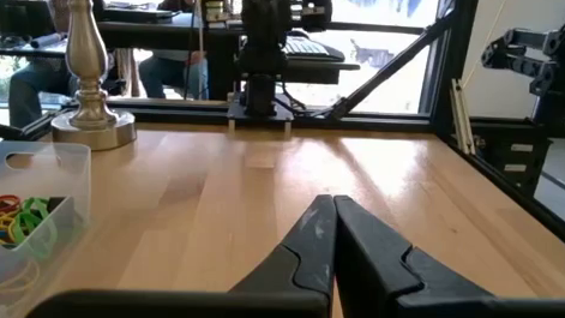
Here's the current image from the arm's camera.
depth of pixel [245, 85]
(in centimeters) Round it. 76 cm
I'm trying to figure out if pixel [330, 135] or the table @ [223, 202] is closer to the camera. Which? the table @ [223, 202]
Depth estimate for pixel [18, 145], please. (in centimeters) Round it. 42 cm
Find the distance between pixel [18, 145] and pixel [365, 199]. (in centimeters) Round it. 41 cm
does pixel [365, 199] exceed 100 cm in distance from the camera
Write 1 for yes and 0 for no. 0
